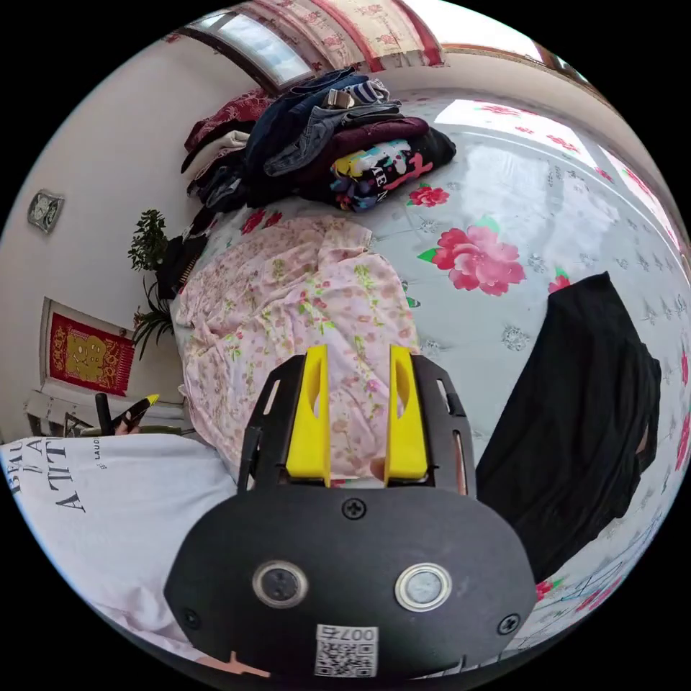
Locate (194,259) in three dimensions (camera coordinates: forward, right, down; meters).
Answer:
(0.944, -0.915, -0.555)

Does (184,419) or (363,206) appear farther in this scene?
(184,419)

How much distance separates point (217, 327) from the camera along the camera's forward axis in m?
0.584

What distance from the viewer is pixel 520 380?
0.232 metres

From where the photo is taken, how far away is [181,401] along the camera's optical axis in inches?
98.98

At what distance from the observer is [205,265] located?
2.810 feet

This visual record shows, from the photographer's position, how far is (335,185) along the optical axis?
16.35 inches

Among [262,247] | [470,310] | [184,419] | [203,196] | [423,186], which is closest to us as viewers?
[470,310]

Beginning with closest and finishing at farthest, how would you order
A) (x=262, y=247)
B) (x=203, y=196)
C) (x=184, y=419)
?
1. (x=262, y=247)
2. (x=203, y=196)
3. (x=184, y=419)

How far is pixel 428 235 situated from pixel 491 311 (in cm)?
20.9

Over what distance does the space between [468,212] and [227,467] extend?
0.834 m

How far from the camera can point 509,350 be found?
252 millimetres

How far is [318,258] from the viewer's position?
0.456m

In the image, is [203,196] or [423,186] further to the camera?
[203,196]

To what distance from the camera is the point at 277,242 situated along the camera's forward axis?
58.2 cm

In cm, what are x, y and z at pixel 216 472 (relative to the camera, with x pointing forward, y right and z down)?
(38.0, -31.5, 29.4)

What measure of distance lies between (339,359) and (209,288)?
0.722 meters

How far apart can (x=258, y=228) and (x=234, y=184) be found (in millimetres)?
435

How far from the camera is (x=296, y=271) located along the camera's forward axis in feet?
1.542

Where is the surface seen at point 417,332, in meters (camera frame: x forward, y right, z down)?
(0.322, 0.120, -0.031)

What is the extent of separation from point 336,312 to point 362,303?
0.171ft

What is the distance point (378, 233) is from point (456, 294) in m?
0.234

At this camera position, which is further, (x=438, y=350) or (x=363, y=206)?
(x=363, y=206)
